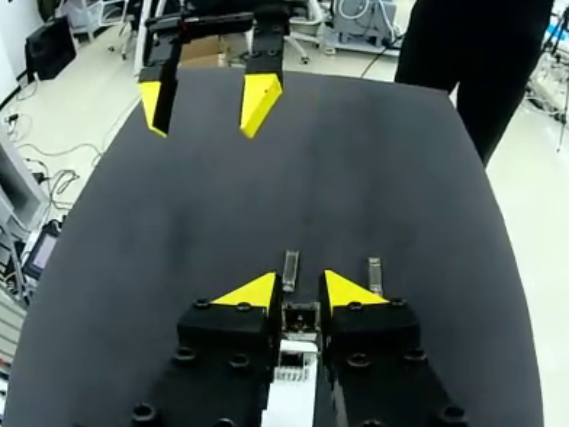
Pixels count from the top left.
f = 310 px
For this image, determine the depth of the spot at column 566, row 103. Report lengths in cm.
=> approx. 177.1 cm
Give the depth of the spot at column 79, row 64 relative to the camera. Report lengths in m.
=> approx. 2.281 m
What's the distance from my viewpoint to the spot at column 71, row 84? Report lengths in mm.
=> approx. 2065 mm
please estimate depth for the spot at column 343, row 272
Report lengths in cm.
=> approx. 36.0 cm
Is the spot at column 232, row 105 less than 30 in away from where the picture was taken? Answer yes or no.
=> yes
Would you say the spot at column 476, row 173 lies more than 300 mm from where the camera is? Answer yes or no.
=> yes
